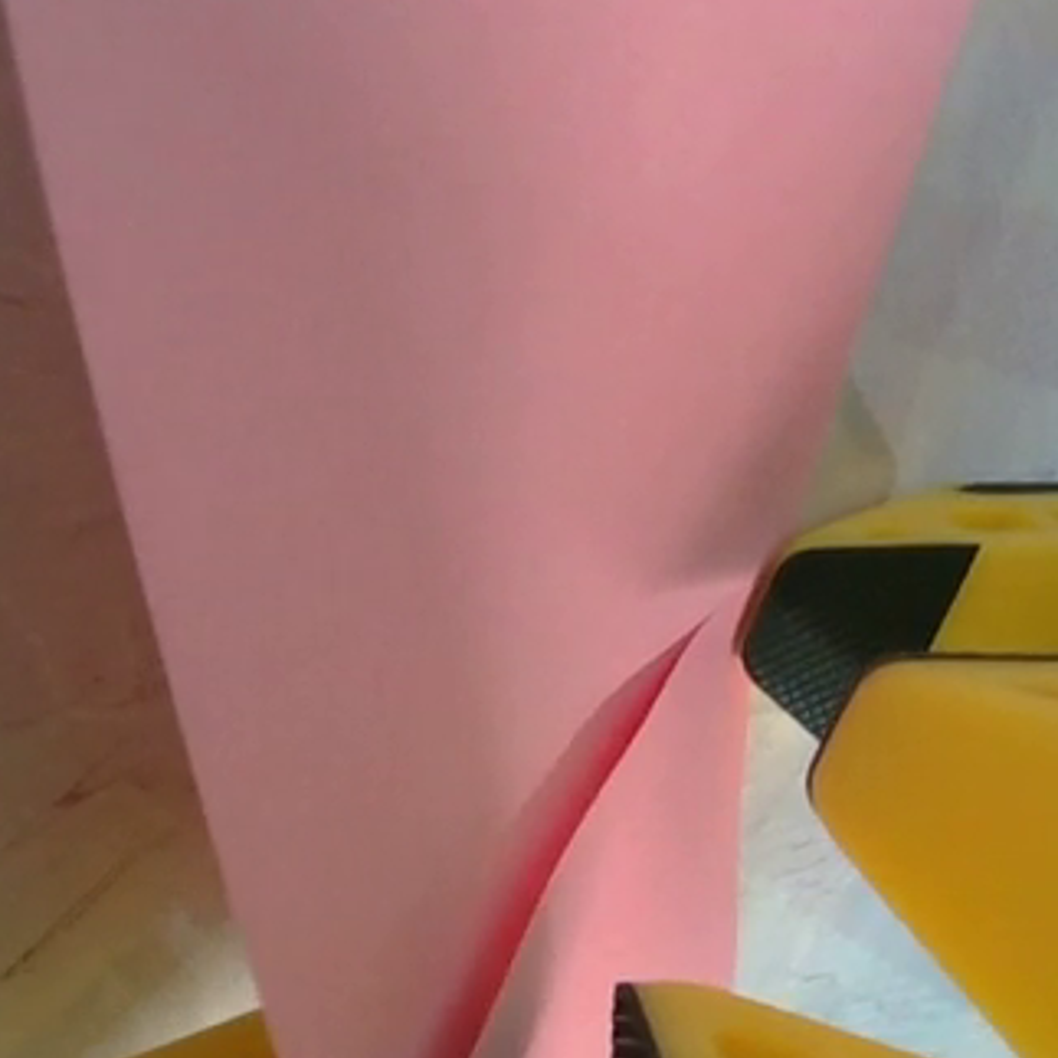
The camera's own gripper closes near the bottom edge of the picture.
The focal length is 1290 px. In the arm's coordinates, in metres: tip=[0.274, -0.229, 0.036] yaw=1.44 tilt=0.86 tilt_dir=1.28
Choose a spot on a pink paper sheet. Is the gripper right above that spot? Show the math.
Pink paper sheet: pixel (479, 109)
Going straight down, the gripper lands at: (484, 1023)
Error right in the picture ≈ 0.016 m
Error up in the picture ≈ 0.060 m
Picture right, in the arm's axes = (cos(yaw), sin(yaw)) = (cos(1.44), sin(1.44)) = (0.130, 0.991)
Picture up, in the arm's axes = (-sin(yaw), cos(yaw)) = (-0.991, 0.130)
Move = error right × picture right + error up × picture up = 0.016 × (0.130, 0.991) + 0.060 × (-0.991, 0.130) = (-0.057, 0.024) m
New position = tip + move = (0.274, -0.229) + (-0.057, 0.024) = (0.217, -0.205) m
Length of the move = √((-0.057)² + 0.024²) = 0.062 m
Lined up (within 0.02 m)? 0.062 ≥ 0.02, so no
